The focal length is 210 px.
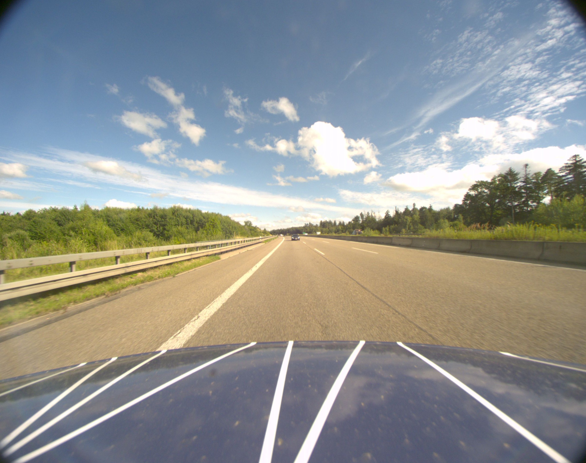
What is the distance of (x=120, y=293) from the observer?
6.14 m

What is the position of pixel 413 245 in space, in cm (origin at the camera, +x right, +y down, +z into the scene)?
(1052, 126, 1855)

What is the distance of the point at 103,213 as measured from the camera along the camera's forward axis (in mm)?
66876

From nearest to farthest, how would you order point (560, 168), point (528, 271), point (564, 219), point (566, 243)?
point (528, 271)
point (566, 243)
point (564, 219)
point (560, 168)

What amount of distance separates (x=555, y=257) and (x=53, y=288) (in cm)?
1653

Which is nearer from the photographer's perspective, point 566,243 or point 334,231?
point 566,243

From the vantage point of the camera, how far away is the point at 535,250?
30.7ft

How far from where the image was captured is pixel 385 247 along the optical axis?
19228 mm

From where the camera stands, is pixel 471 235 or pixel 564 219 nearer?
pixel 471 235

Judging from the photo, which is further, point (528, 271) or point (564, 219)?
point (564, 219)

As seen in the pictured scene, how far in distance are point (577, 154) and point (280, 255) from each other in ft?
283

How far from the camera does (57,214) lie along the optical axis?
66.0m

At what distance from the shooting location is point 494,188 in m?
71.8

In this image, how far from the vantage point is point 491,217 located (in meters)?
76.6

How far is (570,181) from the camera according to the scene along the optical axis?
56.0 meters

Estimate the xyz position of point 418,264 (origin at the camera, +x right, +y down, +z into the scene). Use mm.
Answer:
(5828, 1548, 9806)

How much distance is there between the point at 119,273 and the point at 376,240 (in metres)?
25.7

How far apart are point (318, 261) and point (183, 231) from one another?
220 ft

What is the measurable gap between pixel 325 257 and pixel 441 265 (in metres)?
6.29

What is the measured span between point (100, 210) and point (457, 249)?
308 feet

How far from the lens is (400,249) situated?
1702 centimetres

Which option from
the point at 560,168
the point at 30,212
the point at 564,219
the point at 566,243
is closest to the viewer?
the point at 566,243

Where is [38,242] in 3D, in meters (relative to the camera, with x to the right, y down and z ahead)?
(-55.85, 2.46, 45.87)
